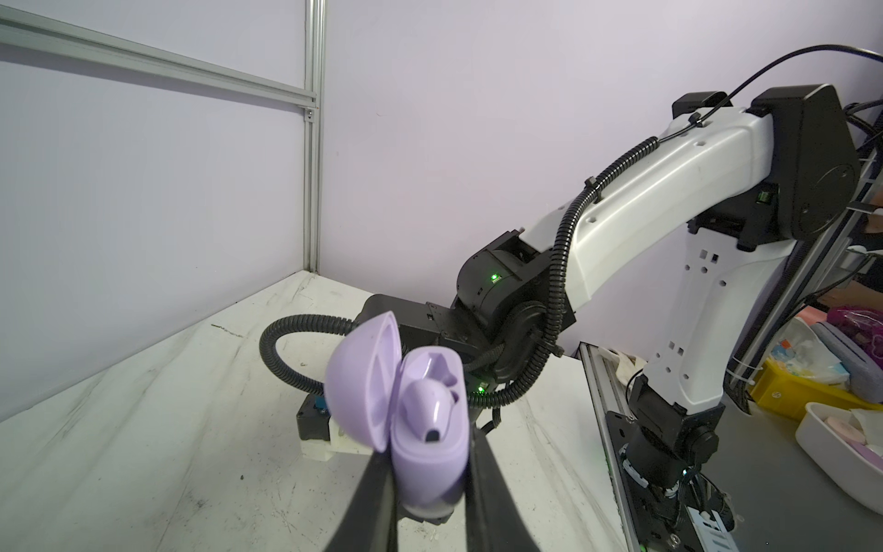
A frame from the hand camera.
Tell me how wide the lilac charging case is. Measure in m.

About 0.030 m across.

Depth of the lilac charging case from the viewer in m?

Depth: 0.083 m.

